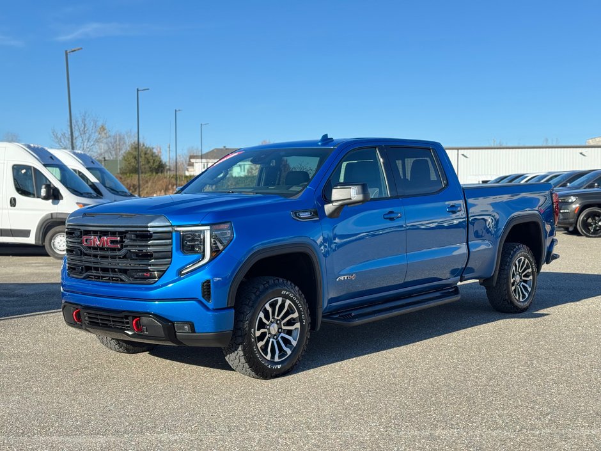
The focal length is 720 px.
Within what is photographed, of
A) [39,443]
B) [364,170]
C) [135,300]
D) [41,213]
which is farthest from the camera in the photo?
[41,213]

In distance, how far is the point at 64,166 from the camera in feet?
51.2

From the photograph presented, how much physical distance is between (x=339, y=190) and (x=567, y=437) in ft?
8.67

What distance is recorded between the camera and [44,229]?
48.7ft

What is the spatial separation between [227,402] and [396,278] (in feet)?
7.84

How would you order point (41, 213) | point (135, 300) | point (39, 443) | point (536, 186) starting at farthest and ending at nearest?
1. point (41, 213)
2. point (536, 186)
3. point (135, 300)
4. point (39, 443)

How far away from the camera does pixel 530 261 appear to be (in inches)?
342

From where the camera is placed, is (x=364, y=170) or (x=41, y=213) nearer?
(x=364, y=170)

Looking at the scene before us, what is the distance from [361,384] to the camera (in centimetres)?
557

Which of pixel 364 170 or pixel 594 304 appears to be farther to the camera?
pixel 594 304

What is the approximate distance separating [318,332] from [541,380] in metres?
2.59

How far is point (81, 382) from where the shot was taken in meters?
5.71

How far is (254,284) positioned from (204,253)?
547 mm

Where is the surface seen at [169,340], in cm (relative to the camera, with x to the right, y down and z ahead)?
(-97, 86, 540)

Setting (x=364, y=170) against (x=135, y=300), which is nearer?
(x=135, y=300)

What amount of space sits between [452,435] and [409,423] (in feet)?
1.07

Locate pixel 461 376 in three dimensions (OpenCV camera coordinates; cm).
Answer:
(128, 120, 578)

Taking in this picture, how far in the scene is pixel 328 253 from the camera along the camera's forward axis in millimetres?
6148

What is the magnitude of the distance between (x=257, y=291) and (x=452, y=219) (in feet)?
8.96

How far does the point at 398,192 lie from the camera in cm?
702

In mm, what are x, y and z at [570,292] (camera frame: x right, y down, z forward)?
(3725, 926, 9984)

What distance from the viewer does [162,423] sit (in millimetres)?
4688

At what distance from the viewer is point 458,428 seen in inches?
180
